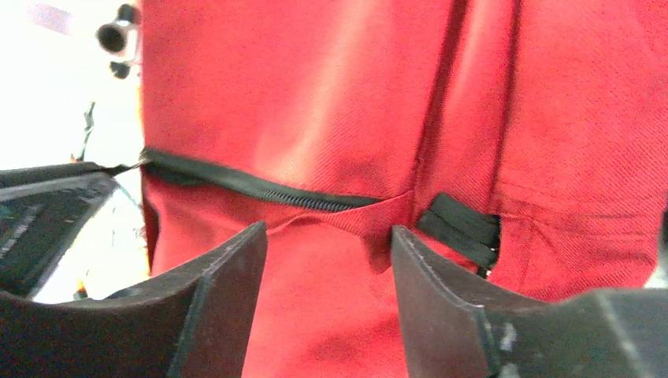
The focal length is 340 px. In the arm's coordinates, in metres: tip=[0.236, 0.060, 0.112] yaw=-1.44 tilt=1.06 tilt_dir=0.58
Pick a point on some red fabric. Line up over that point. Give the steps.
Red fabric: pixel (488, 101)
Going straight down, the gripper lands at: (360, 226)
Gap right in the picture ≈ 0.056 m
Gap up in the picture ≈ 0.057 m
Picture right, in the arm's axes = (cos(yaw), sin(yaw)) = (cos(-1.44), sin(-1.44)) = (0.130, -0.991)
Picture up, in the arm's axes = (-sin(yaw), cos(yaw)) = (0.991, 0.130)
Move = gap right × picture right + gap up × picture up = 0.056 × (0.130, -0.991) + 0.057 × (0.991, 0.130) = (0.064, -0.048) m
Target = tip + move = (0.236, 0.060) + (0.064, -0.048) = (0.300, 0.012) m
Distance to move = √(0.064² + (-0.048)²) = 0.080 m
Lined up before moving (within 0.02 m)? 0.080 ≥ 0.02, so no
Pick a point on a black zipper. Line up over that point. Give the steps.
Black zipper: pixel (184, 171)
Going straight down, the gripper lands at: (360, 226)
Gap right in the picture ≈ -0.128 m
Gap up in the picture ≈ 0.033 m
Picture right, in the arm's axes = (cos(yaw), sin(yaw)) = (cos(-1.44), sin(-1.44)) = (0.130, -0.991)
Picture up, in the arm's axes = (-sin(yaw), cos(yaw)) = (0.991, 0.130)
Move = gap right × picture right + gap up × picture up = -0.128 × (0.130, -0.991) + 0.033 × (0.991, 0.130) = (0.016, 0.131) m
Target = tip + move = (0.236, 0.060) + (0.016, 0.131) = (0.252, 0.191) m
Distance to move = √(0.016² + 0.131²) = 0.132 m
Lined up before moving (within 0.02 m)? 0.132 ≥ 0.02, so no
